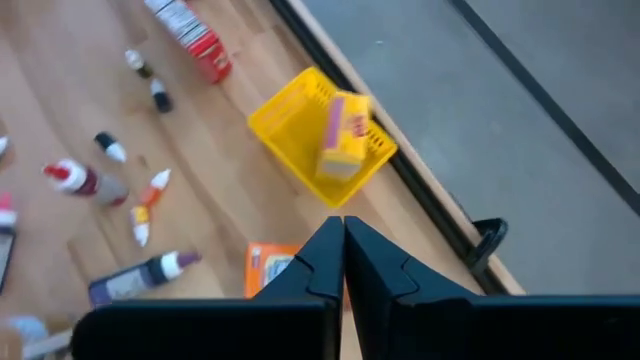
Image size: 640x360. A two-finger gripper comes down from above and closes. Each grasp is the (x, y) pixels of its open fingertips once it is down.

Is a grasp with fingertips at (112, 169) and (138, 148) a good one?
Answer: No

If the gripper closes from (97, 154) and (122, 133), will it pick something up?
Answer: Yes

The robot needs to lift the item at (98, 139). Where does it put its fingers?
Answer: [[92, 154], [131, 139]]

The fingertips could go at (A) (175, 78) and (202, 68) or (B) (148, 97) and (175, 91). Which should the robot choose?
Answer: B

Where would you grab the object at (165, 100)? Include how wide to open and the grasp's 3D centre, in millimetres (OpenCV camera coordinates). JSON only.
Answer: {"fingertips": [[148, 103], [175, 92]], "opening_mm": 39, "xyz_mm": [-216, -109, 448]}

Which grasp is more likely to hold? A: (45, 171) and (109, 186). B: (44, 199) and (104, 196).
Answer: A

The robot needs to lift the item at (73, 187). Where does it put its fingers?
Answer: [[67, 213], [87, 147]]

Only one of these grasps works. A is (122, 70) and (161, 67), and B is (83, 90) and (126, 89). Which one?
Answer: A

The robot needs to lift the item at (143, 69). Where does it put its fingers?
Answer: [[130, 76], [153, 61]]

